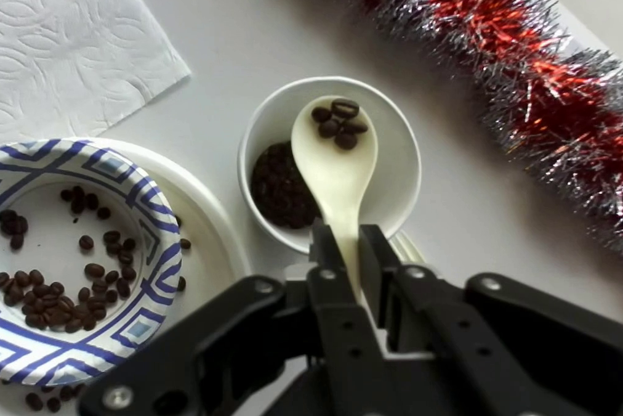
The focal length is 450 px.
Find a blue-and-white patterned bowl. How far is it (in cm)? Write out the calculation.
Location: (15, 178)
Edge pixels: (35, 141), (63, 383)
Size in the image = √((63 - 35)² + (383 - 141)²) = 244 px
Physical size ≈ 14.5 cm
Depth = focal length · physical size / size in the image = 450 · 14.5 / 244 = 26.7 cm
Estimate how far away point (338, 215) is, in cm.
17.5
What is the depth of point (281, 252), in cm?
32.6
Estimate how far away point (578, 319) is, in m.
0.10
